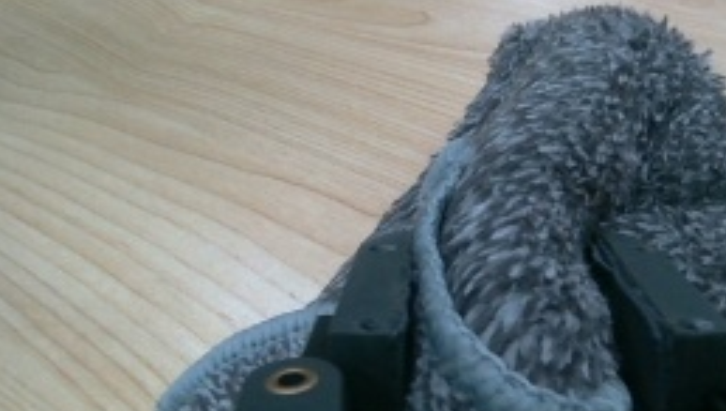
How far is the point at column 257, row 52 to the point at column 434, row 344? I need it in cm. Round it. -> 19
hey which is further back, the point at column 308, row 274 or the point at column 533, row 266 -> point at column 308, row 274
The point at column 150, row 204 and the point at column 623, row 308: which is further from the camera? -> point at column 150, row 204
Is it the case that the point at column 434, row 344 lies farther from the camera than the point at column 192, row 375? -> No.
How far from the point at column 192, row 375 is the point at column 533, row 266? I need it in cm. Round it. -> 7
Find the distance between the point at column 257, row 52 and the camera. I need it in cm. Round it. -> 25
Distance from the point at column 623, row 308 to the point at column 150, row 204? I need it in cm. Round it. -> 15
